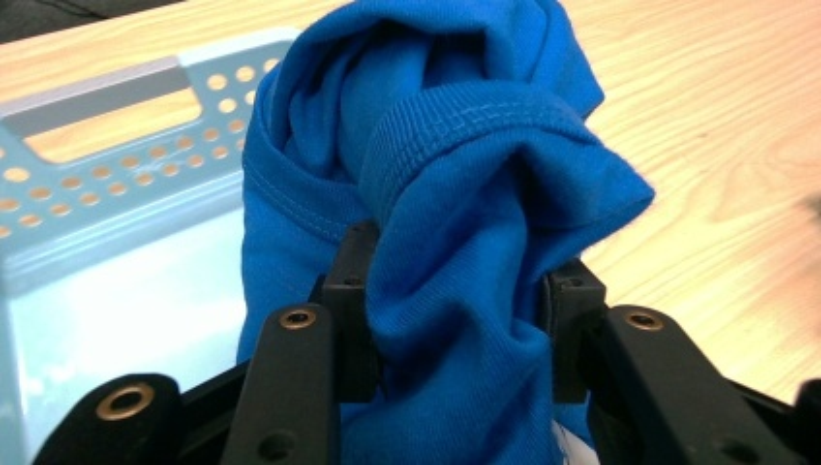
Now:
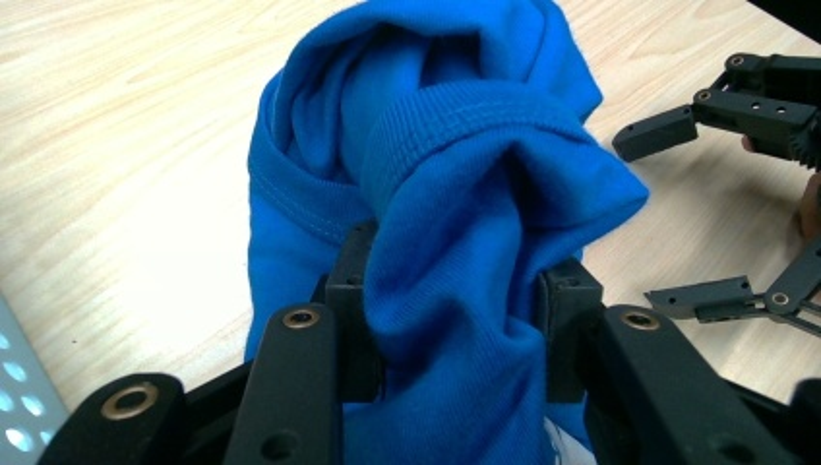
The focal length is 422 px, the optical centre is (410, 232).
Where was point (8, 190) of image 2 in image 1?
hidden
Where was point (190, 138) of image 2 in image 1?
hidden
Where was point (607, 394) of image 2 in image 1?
on the gripper
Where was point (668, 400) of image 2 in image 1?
on the gripper
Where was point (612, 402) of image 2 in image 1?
on the gripper
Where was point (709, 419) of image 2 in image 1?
on the gripper
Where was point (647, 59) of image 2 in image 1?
out of view
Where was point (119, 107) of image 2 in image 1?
hidden
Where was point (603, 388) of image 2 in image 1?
on the gripper
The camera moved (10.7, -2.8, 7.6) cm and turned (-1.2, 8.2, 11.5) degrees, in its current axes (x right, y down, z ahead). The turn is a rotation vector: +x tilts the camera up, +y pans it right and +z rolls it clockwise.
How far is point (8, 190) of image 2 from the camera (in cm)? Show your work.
In image 1: hidden, so can't triangulate
Depth ≈ 20.4 cm
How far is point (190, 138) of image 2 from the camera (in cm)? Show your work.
In image 1: hidden, so can't triangulate
Depth ≈ 22.9 cm
